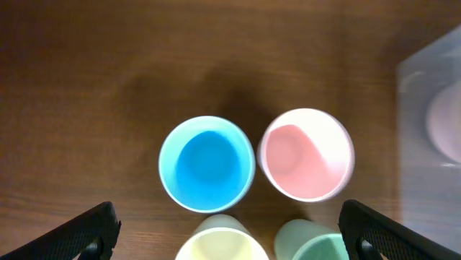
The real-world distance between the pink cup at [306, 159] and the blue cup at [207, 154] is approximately 11.7 centimeters.
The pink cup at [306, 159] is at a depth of 27.3 centimeters.
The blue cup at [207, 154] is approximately 7.8 centimeters in width.
